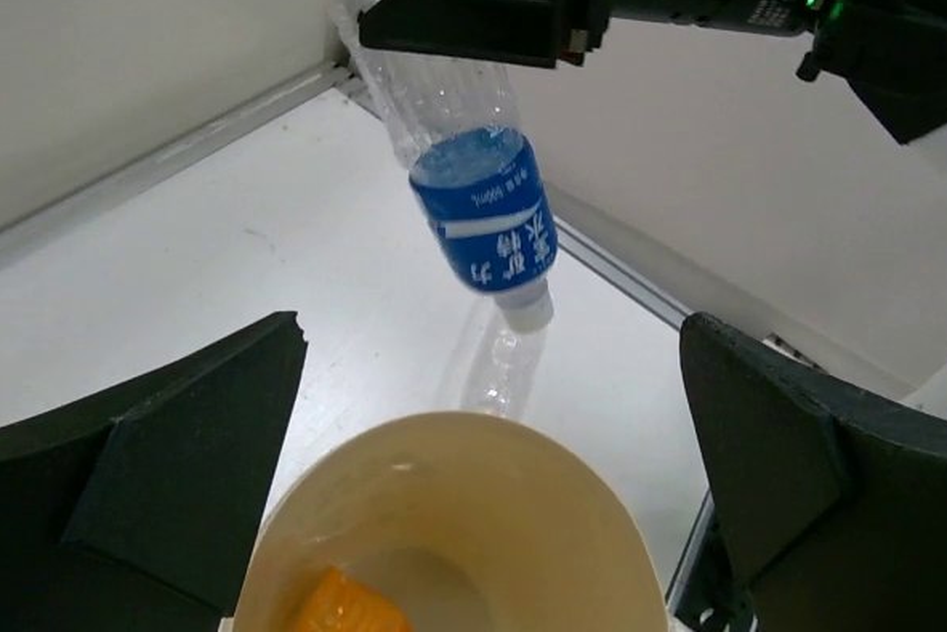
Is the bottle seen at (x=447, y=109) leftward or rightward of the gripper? left
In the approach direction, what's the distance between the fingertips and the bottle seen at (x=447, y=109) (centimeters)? 15.5
